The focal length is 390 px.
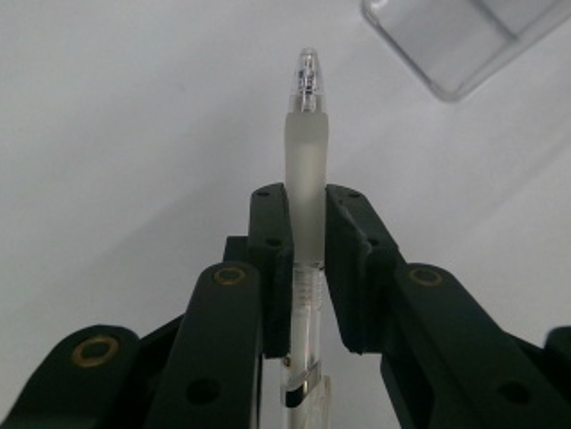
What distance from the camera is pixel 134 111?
0.158 meters

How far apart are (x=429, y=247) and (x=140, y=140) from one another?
127 millimetres

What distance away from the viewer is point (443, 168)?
164mm

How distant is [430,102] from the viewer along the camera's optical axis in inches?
6.53

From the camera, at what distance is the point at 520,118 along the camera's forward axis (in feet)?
0.548

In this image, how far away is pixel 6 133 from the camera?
153 millimetres

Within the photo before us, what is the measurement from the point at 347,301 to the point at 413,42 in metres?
0.131

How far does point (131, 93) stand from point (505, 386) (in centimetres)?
15.9

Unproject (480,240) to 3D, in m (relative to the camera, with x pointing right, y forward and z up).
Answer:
(0.081, 0.162, -0.011)

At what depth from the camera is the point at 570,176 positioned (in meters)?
0.166

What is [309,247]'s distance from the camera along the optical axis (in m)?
0.102

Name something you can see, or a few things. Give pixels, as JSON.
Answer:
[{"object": "clear plastic pen", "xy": [307, 168]}]

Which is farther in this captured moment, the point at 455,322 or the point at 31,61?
the point at 31,61

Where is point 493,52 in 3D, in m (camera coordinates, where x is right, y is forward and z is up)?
(0.090, 0.168, 0.070)

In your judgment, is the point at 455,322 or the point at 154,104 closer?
the point at 455,322

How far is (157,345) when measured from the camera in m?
0.068

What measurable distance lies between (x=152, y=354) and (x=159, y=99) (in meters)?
0.121
